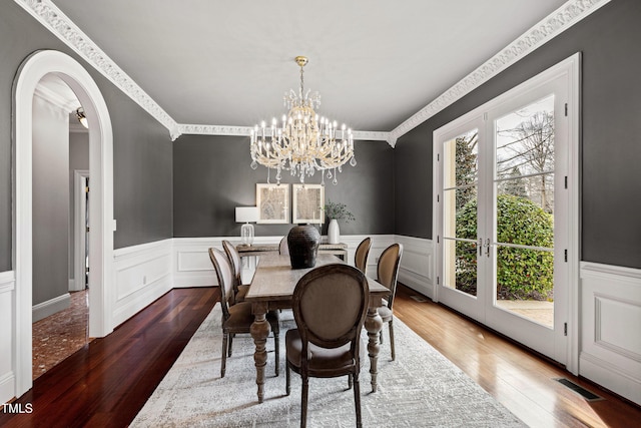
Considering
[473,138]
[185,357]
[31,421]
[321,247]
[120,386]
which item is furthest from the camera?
[321,247]

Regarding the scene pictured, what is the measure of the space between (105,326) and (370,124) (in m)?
4.65

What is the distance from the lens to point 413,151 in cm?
543

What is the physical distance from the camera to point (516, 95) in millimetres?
3129

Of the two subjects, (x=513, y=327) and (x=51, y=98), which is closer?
(x=513, y=327)

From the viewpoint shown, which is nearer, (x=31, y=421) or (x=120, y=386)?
(x=31, y=421)

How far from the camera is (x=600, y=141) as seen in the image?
2344 mm

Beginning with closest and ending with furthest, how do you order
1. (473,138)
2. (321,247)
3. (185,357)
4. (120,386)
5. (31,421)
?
(31,421)
(120,386)
(185,357)
(473,138)
(321,247)

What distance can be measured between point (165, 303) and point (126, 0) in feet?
12.1

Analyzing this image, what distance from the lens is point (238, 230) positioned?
19.0ft

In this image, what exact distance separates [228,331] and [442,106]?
383 cm

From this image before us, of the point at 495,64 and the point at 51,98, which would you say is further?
the point at 51,98

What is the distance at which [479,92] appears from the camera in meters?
3.70

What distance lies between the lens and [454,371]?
8.39 ft

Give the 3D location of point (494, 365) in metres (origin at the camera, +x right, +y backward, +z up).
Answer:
(1.41, -2.68, -1.23)

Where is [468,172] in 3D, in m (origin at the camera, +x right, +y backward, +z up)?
(1.79, -3.98, 0.50)

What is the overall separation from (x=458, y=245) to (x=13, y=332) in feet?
14.1

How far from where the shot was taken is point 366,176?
6.14 m

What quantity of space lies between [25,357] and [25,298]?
15.9 inches

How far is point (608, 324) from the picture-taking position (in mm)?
2293

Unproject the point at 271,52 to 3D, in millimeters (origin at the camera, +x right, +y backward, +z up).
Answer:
(-460, -3125, 1529)

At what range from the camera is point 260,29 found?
9.00 ft

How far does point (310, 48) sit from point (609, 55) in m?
2.26
